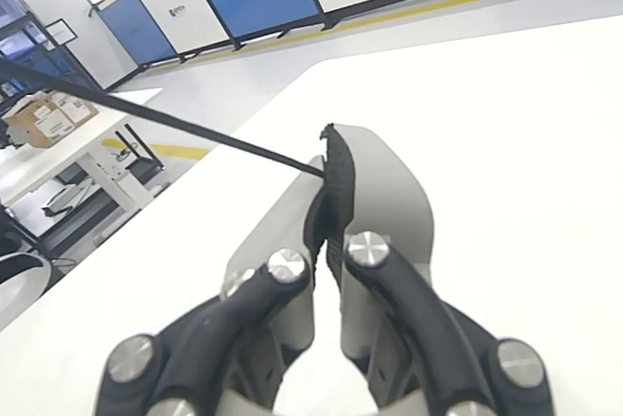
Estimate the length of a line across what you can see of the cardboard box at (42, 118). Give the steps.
Actual size ≈ 20.0 cm
Endpoints: (16, 143), (57, 105)
Apparent size = √((57 - 16)² + (143 - 105)²) = 56 px
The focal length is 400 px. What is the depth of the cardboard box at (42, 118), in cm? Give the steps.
Depth = focal length × actual size / apparent size = 400 × 20.0 / 56 = 142.9 cm
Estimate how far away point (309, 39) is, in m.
3.151
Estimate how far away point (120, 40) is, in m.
5.158
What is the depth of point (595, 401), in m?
0.165
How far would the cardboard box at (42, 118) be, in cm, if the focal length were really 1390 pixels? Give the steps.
Depth = focal length × actual size / apparent size = 1390 × 20.0 / 56 = 496.4 cm
